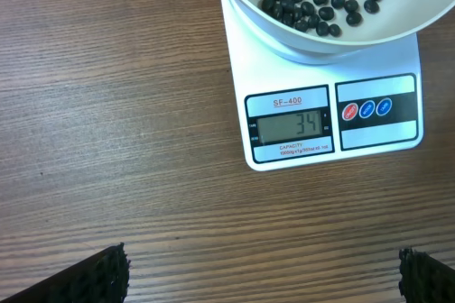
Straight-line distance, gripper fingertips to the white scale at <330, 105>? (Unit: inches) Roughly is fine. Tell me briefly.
Distance is 7 inches.

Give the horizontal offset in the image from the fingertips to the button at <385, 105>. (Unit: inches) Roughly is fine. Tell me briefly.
For the button at <385, 105>: 4 inches to the right.

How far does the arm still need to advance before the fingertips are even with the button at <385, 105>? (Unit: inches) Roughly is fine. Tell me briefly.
The button at <385, 105> is 6 inches ahead.

